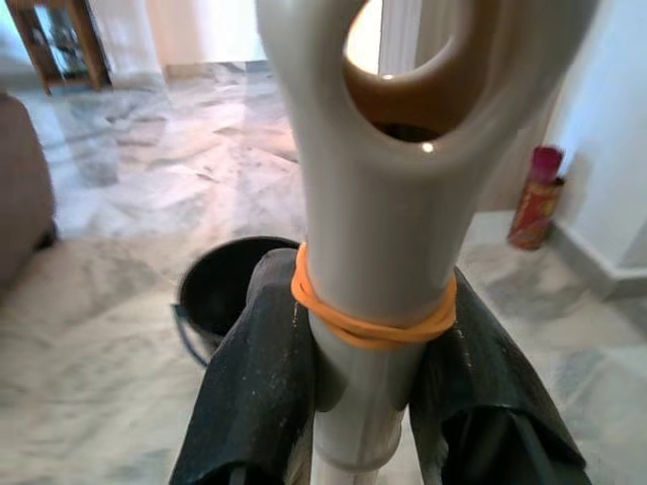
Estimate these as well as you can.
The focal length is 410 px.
### Kindly provide the distance between pixel (x=85, y=365) and pixel (x=95, y=440). Answer in millimeters.
193 mm.

### Is pixel (x=93, y=342) at less than 500 mm from the camera? (yes/no)
No.

### What is the distance between pixel (x=327, y=379) and pixel (x=510, y=137), measured point to point? Answer in millimeters.
49 mm.

### In terms of distance to the camera, which is greater: pixel (x=510, y=137) or pixel (x=26, y=432)?
Pixel (x=26, y=432).

### Which of pixel (x=65, y=469) and pixel (x=327, y=379) is at the greater distance from the camera?
Pixel (x=65, y=469).

